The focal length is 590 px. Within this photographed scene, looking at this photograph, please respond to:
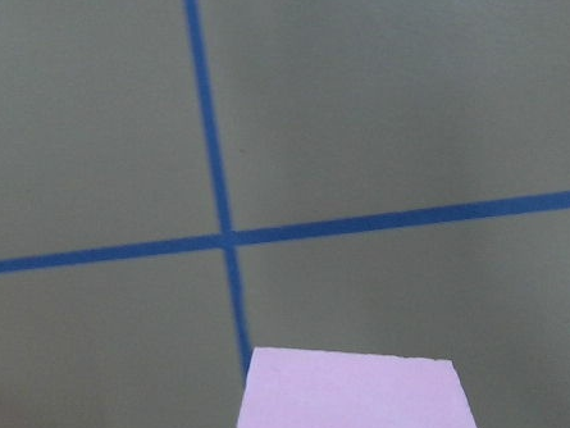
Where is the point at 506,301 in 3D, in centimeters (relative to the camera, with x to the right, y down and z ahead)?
(14.7, 5.8, 38.6)

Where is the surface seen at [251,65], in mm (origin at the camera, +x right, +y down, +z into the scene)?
(-24, -108, 434)

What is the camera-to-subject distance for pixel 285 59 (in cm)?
42.5

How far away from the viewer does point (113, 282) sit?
47.9 cm

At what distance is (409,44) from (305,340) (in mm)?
219

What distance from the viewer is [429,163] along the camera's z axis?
1.302ft

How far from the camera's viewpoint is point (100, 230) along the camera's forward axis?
0.481m

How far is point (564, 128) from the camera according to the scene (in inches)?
14.56

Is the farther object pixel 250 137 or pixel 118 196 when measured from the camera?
pixel 118 196

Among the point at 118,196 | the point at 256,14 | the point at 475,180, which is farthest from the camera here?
the point at 118,196

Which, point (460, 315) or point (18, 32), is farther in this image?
point (18, 32)

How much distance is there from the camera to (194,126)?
1.472ft

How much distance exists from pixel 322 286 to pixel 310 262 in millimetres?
19

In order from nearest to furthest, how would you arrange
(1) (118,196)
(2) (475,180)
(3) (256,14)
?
(2) (475,180) → (3) (256,14) → (1) (118,196)

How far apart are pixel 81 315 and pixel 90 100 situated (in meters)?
0.175

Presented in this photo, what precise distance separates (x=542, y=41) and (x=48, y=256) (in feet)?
1.299

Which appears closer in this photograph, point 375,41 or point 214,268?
point 375,41

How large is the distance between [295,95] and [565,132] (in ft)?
0.595

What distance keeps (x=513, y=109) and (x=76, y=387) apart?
15.81 inches

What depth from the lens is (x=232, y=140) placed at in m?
0.441

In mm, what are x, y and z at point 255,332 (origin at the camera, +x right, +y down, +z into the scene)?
(-22, 89, 442)

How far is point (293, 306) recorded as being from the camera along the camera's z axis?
1.424 feet

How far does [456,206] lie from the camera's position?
39.0 centimetres
